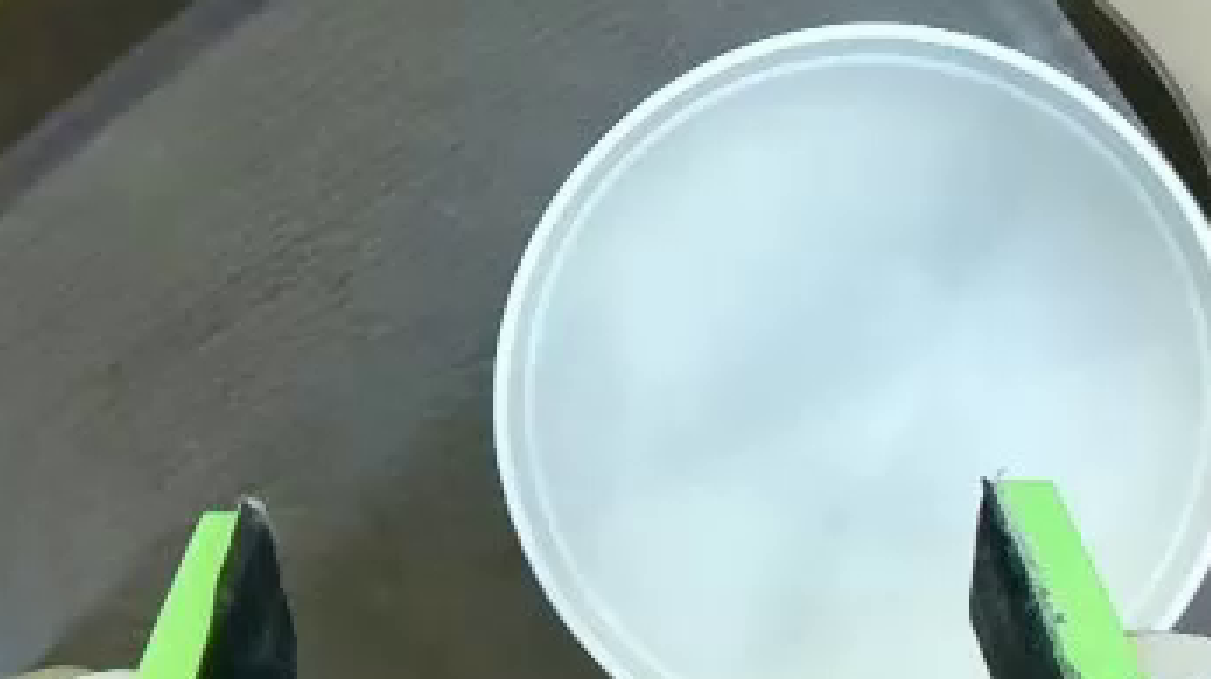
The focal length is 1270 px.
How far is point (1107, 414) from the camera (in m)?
0.203
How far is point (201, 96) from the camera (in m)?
0.254
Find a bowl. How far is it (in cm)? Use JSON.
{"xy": [866, 386], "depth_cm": 22.4}
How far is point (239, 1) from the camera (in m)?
0.257
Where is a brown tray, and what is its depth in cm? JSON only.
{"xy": [327, 1], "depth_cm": 25.5}
